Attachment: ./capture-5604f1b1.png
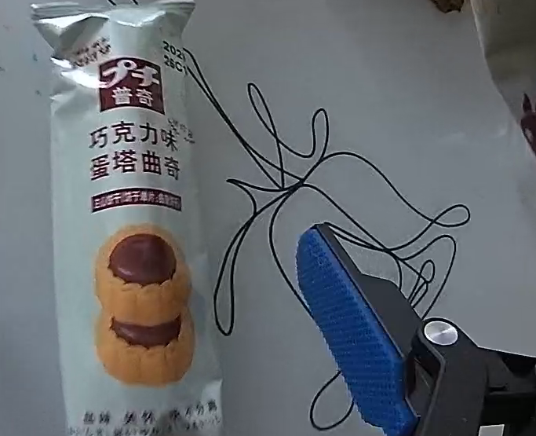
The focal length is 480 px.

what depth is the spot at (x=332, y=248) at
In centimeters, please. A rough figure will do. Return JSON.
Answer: {"answer_cm": 11}
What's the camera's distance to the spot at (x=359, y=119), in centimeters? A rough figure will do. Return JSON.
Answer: {"answer_cm": 17}
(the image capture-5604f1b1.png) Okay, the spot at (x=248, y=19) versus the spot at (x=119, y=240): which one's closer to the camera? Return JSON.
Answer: {"answer": "spot at (x=119, y=240)"}
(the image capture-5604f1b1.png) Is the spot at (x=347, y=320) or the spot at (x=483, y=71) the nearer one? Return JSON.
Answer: {"answer": "spot at (x=347, y=320)"}
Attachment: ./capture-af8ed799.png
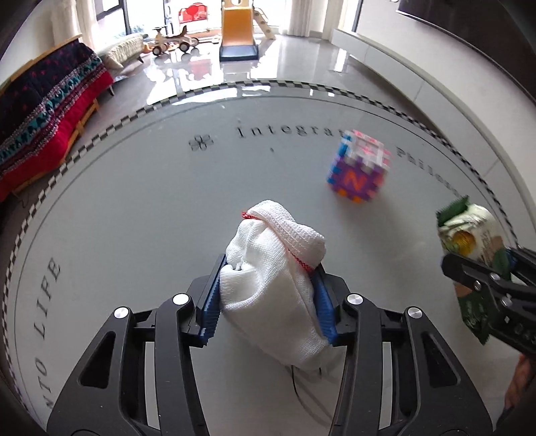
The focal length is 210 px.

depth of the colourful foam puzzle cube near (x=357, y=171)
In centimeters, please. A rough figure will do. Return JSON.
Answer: {"answer_cm": 14}
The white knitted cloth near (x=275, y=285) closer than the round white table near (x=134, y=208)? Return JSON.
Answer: {"answer": true}
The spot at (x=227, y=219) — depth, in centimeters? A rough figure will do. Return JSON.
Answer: {"answer_cm": 14}
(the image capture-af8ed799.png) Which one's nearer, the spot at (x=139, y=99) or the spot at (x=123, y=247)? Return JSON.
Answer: {"answer": "spot at (x=123, y=247)"}
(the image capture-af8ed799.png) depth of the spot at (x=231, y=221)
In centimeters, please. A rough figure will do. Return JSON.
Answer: {"answer_cm": 14}
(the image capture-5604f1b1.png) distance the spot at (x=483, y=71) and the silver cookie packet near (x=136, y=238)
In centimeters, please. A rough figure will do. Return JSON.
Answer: {"answer_cm": 18}
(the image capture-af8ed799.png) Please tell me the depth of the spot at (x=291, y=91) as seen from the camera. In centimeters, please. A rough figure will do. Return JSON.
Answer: {"answer_cm": 24}
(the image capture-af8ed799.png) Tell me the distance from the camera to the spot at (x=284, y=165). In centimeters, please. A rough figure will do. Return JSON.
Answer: {"answer_cm": 17}
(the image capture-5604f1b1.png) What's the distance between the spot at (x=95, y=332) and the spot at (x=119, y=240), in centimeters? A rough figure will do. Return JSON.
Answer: {"answer_cm": 2}
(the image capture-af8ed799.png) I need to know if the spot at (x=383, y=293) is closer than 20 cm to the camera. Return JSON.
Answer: {"answer": true}
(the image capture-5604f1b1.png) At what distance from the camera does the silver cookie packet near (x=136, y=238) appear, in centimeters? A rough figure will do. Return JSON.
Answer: {"answer_cm": 10}
